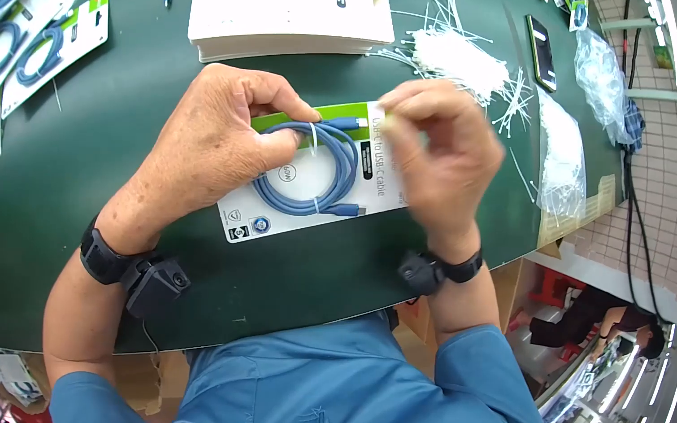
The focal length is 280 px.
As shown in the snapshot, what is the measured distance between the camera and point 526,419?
0.153m

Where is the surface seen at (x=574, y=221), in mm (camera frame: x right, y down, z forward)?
(588, 16, 496)

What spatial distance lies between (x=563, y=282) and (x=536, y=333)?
1.580ft

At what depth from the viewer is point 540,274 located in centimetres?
168.4

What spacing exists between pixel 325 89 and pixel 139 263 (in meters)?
0.242

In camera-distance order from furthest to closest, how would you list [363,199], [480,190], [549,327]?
[549,327], [363,199], [480,190]

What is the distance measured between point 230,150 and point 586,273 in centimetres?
158.3

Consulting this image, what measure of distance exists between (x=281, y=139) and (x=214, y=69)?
0.217ft

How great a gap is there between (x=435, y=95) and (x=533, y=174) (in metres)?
0.373

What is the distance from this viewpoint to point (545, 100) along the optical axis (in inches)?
15.05

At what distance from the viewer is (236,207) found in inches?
8.58

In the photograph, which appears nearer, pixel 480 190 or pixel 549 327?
pixel 480 190

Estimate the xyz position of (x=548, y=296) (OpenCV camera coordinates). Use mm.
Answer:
(1605, 612, 1566)

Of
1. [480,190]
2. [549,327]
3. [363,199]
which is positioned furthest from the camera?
[549,327]

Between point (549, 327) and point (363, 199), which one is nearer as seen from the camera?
point (363, 199)

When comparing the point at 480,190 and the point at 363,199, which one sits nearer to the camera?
the point at 480,190

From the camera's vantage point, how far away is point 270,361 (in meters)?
0.247

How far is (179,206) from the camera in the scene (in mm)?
145

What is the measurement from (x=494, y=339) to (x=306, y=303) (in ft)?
0.791

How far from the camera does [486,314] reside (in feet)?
1.009

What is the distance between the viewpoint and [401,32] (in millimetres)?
287

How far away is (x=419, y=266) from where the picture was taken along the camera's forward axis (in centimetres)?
25.8

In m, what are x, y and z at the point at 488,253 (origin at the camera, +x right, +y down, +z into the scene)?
(0.235, 0.063, 0.382)
